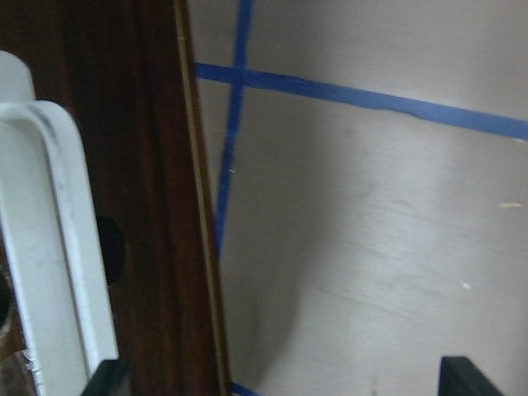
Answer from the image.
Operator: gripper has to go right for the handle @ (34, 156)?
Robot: no
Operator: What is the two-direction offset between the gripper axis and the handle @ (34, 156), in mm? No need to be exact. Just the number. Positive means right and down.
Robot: -104, -62
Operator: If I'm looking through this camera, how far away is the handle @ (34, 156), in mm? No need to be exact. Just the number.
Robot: 223
